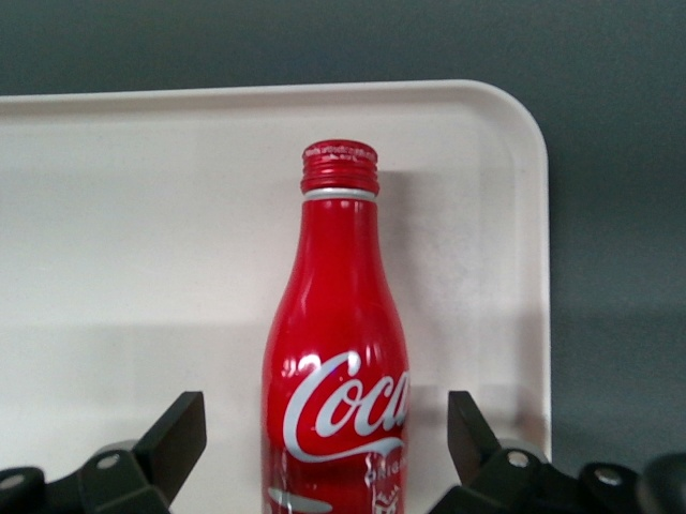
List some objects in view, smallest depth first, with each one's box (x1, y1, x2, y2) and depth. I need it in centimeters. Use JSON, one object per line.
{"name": "red coca-cola bottle", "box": [262, 140, 409, 514], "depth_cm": 13.2}
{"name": "white plastic tray", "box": [0, 80, 550, 514], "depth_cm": 18.9}

